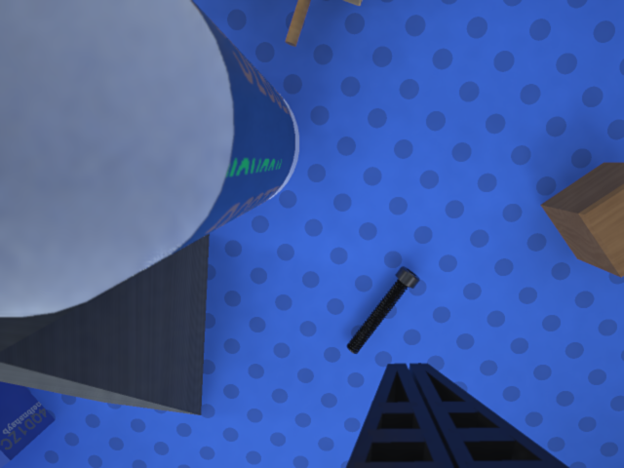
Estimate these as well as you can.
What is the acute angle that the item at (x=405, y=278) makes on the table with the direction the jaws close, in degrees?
55

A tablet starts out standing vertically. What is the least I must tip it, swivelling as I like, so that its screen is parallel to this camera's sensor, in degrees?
78

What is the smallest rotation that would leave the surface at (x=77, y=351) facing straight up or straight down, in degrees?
90

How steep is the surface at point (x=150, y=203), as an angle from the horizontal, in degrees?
67

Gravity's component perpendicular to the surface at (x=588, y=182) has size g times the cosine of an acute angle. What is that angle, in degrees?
90

